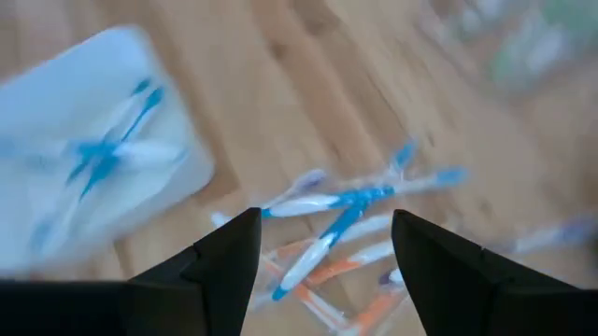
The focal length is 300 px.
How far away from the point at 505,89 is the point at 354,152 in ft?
0.53

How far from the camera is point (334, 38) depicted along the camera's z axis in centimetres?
32.0

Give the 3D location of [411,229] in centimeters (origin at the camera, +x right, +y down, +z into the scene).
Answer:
(3.3, 1.8, 8.9)

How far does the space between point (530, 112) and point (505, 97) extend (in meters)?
0.03

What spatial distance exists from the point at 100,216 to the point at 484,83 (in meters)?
0.39

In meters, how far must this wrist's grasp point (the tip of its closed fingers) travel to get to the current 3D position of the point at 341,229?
0.17

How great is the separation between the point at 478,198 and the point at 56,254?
378 millimetres

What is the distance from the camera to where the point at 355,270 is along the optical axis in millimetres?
263

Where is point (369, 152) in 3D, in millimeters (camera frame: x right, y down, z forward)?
(67, -16, 288)

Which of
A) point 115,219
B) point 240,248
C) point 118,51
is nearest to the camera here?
point 240,248

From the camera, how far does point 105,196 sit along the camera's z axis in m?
0.28

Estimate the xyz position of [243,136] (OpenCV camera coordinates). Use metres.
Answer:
(-0.055, -0.032, 0.301)

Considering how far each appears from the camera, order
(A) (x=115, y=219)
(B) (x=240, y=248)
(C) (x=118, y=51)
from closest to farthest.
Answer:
(B) (x=240, y=248) < (C) (x=118, y=51) < (A) (x=115, y=219)

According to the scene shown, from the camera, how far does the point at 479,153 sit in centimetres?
27.9

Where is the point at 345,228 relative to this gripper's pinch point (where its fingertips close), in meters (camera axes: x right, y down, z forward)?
(0.031, 0.035, 0.163)

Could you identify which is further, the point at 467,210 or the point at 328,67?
the point at 328,67

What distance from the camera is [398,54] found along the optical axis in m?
0.31

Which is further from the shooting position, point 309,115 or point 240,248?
point 309,115

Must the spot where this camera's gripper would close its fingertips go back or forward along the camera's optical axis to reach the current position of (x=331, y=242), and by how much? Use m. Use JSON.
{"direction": "forward", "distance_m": 0.161}

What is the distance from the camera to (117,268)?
27.9cm

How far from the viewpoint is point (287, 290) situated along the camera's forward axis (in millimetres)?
263

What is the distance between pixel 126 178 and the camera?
290 mm

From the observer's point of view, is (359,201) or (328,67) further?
(328,67)

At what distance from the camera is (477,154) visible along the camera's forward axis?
279 mm

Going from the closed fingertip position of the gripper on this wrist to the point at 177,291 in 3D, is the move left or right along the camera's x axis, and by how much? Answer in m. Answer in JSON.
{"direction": "left", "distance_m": 0.030}

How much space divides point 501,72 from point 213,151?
0.968 feet

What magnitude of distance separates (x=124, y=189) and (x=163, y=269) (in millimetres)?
266
